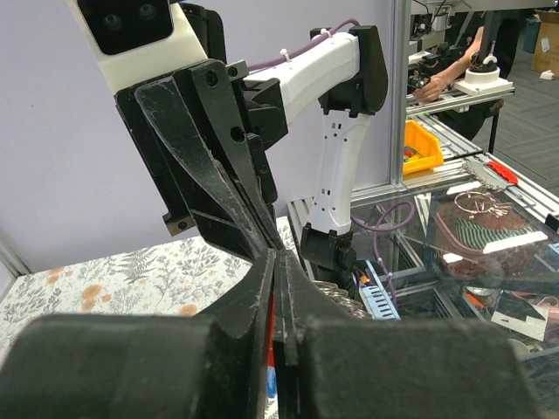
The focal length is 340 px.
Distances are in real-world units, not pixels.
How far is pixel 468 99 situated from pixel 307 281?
1.42 m

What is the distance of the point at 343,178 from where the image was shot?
537 mm

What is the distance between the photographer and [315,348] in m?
0.03

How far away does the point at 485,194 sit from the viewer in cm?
81.5

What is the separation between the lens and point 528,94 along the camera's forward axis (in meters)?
3.11

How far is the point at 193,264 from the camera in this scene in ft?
2.57

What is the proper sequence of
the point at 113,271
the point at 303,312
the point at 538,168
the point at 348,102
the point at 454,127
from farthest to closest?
the point at 538,168 → the point at 454,127 → the point at 113,271 → the point at 348,102 → the point at 303,312

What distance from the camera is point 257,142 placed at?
220mm

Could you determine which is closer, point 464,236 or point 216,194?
point 216,194

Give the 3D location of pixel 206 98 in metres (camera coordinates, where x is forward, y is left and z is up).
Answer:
(0.181, 0.040, 0.062)

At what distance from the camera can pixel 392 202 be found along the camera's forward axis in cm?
85.7

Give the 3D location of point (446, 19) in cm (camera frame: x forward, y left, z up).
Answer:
(88.5, -43.6, 51.4)

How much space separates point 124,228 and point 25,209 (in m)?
0.23

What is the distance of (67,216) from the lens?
83.5 centimetres

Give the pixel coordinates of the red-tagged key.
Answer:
(272,328)

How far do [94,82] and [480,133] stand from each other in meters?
1.92

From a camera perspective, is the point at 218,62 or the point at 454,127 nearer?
the point at 218,62

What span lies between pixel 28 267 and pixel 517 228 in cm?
119.7
